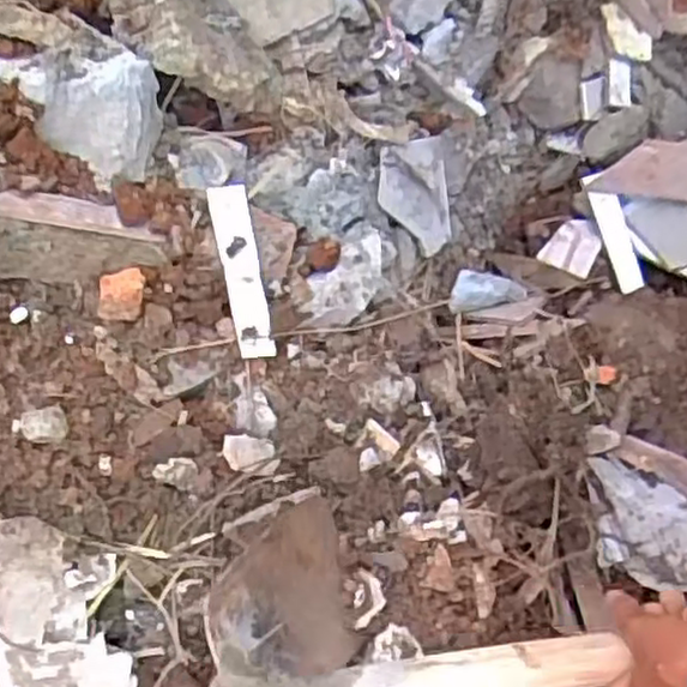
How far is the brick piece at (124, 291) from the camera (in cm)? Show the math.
Edges: (123, 269), (123, 322)
Real size ~ 5.4 cm
Apparent size = 322 - 269 = 53 px
Focal length ~ 820 px
Distance from the camera = focal length * real size / apparent size = 820 * 5.4 / 53 = 83.5 cm
